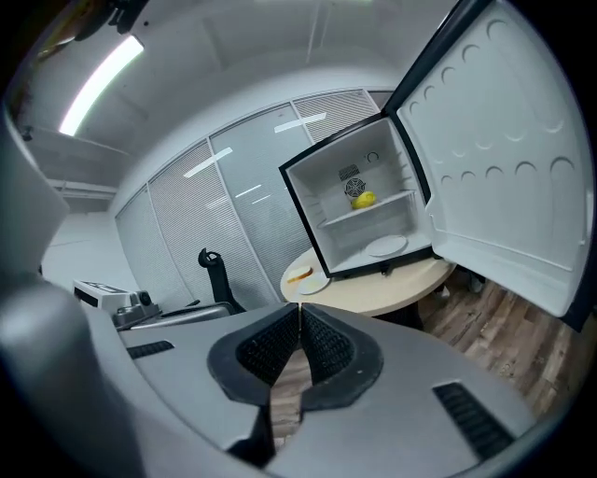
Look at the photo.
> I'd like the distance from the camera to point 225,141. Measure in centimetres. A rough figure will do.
138 centimetres.
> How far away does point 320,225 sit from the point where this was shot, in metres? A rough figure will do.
Maybe 0.53 metres.
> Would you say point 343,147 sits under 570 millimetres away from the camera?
Yep
